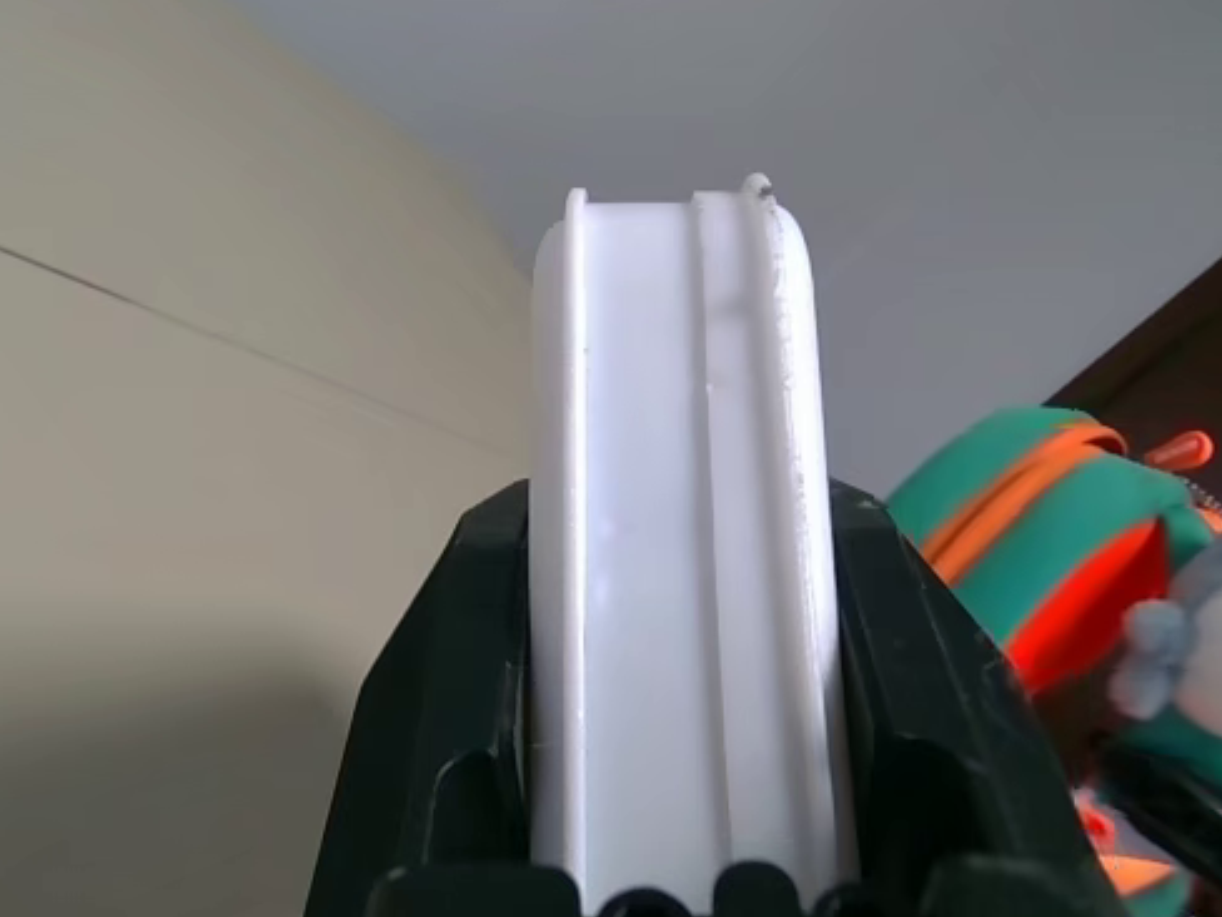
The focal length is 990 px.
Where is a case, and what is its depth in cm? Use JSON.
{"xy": [669, 372], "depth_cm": 9.6}
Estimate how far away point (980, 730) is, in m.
0.075
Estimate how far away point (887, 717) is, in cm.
7.8
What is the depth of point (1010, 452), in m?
0.371
